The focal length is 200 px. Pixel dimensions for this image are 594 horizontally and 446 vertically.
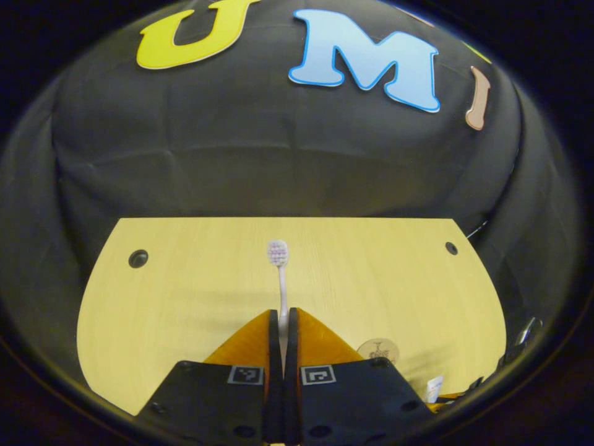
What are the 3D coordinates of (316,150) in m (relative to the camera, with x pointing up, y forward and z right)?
(0.214, 0.482, 0.054)

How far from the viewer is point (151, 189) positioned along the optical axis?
0.485m

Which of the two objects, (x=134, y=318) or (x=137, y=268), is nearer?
(x=134, y=318)

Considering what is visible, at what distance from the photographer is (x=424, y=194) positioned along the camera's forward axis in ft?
1.938

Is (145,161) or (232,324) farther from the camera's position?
(145,161)

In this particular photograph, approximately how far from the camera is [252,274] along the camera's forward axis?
1.275ft

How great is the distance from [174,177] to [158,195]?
0.099m

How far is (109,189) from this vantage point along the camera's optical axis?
17.73 inches

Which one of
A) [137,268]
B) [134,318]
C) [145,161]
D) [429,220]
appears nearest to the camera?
[134,318]

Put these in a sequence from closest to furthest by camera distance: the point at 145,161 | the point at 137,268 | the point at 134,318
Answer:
the point at 134,318 → the point at 137,268 → the point at 145,161

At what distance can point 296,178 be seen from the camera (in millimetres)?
525

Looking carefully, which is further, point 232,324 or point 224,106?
point 224,106

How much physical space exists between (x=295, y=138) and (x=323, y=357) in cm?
49.5

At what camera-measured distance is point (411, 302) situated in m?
0.352

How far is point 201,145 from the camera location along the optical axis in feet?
1.432

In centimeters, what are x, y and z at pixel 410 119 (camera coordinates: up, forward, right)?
(33.8, 42.9, 33.8)

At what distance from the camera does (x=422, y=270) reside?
433mm

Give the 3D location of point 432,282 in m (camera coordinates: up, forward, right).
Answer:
(-0.167, 0.400, 0.354)

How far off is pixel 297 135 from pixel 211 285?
0.441 m

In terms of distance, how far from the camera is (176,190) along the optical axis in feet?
1.642

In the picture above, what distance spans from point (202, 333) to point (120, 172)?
1.953ft

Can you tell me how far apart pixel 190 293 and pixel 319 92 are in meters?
0.591

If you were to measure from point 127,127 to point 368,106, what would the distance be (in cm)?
68.0
